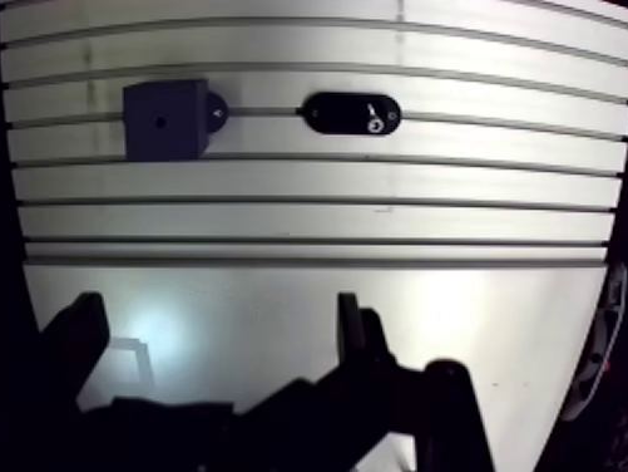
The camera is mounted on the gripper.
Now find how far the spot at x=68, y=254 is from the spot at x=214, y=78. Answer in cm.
28.9 centimetres
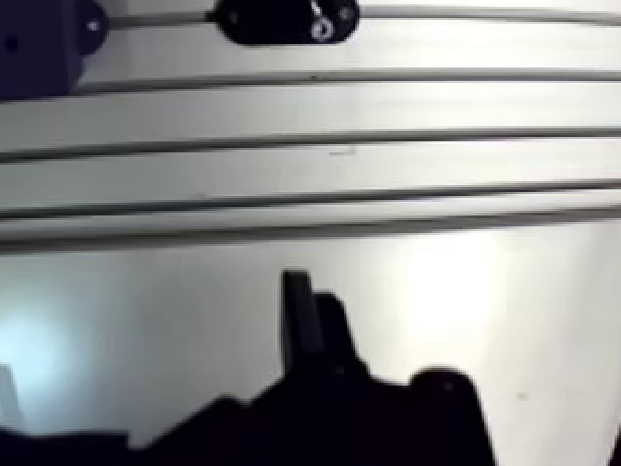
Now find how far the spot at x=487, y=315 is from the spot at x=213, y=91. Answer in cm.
31.7 centimetres
